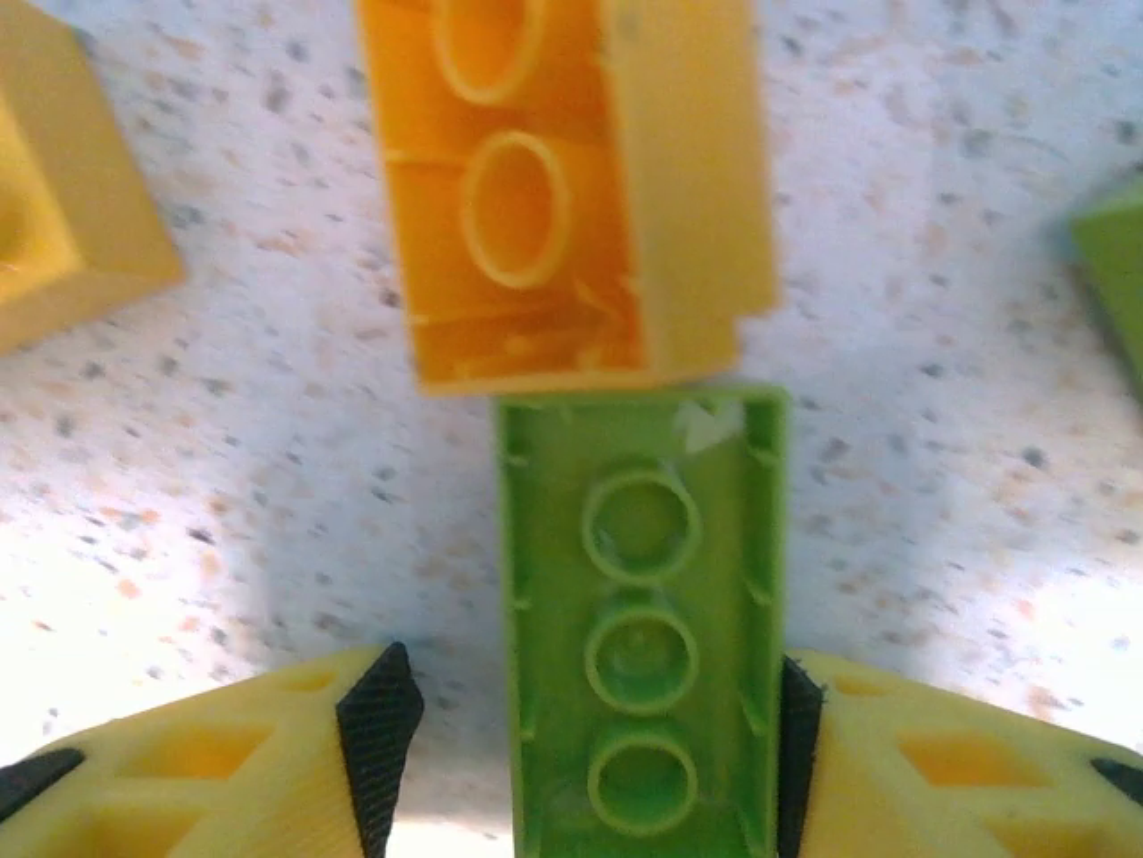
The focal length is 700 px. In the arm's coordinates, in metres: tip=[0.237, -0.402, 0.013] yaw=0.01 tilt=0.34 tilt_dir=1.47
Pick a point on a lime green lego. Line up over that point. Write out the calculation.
Lime green lego: pixel (638, 644)
Where the gripper would land: (580, 683)
Gap right in the picture ≈ 0.006 m
Gap up in the picture ≈ 0.010 m
Picture right, in the arm's axes = (cos(yaw), sin(yaw)) = (cos(0.01), sin(0.01)) = (1.000, 0.010)
Picture up, in the arm's axes = (-sin(yaw), cos(yaw)) = (-0.010, 1.000)
Move = gap right * picture right + gap up * picture up = 0.006 * (1.000, 0.010) + 0.010 * (-0.010, 1.000) = (0.006, 0.010) m
Goal = tip + move = (0.237, -0.402) + (0.006, 0.010) = (0.243, -0.392) m
Length of the move = sqrt(0.006^2 + 0.010^2) = 0.012 m
Lined up before the move (within 0.02 m)? 0.012 < 0.02, so yes
